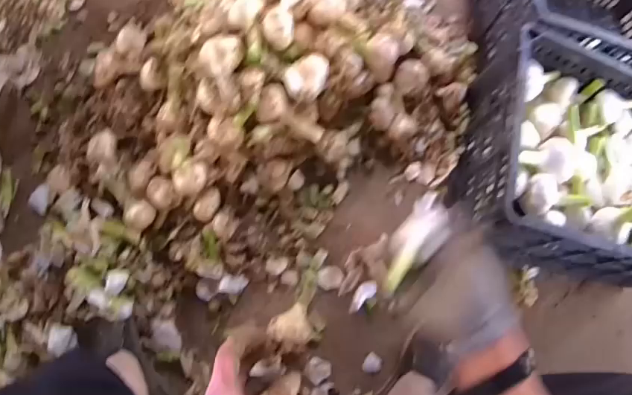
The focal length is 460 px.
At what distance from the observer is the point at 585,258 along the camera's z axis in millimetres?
624

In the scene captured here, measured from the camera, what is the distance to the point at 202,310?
0.674 metres

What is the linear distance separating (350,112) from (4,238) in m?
0.631

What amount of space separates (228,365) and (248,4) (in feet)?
1.532

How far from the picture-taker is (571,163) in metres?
0.565

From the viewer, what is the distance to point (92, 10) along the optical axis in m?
0.772

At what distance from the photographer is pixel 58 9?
75.1cm

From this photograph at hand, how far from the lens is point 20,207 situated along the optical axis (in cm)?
67.0

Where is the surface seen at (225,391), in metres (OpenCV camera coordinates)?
(-0.079, 0.164, 0.355)

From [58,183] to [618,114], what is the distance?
35.73 inches

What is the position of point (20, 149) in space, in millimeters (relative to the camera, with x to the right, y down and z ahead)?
(-527, -65, 685)

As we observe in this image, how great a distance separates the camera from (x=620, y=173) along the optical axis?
0.596 meters

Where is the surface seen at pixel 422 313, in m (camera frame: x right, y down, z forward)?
(0.102, 0.115, 0.432)

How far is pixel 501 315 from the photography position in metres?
0.378

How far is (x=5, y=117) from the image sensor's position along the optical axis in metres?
0.684

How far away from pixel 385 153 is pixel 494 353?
42.8cm
